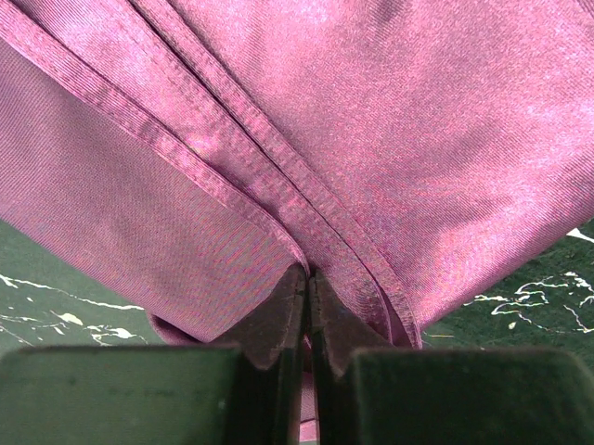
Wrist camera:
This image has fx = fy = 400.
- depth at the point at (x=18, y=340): 7.3 in
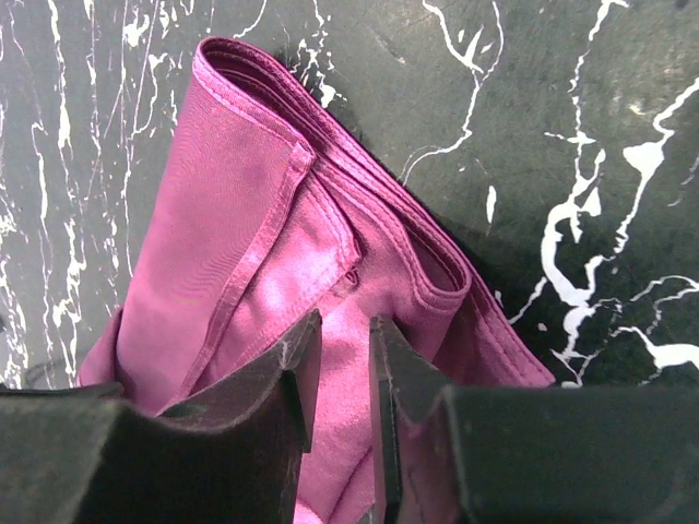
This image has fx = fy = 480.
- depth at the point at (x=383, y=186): 5.9 in
